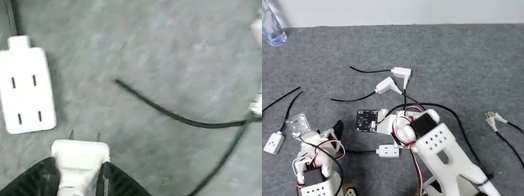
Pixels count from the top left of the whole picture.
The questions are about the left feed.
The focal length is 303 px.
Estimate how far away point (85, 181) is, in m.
0.119
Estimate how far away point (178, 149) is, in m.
0.231
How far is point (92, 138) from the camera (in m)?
0.215
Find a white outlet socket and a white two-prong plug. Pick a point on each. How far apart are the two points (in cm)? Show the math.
White outlet socket: pixel (26, 91), depth ≈ 17.7 cm
White two-prong plug: pixel (79, 155), depth ≈ 12.5 cm
Gap across the image ≈ 4.7 cm
Depth gap = 17.7 - 12.5 = 5.2 cm
Straight-line distance = √(gap across the image² + depth gap²) = √(4.7² + 5.2²) = 7.0 cm
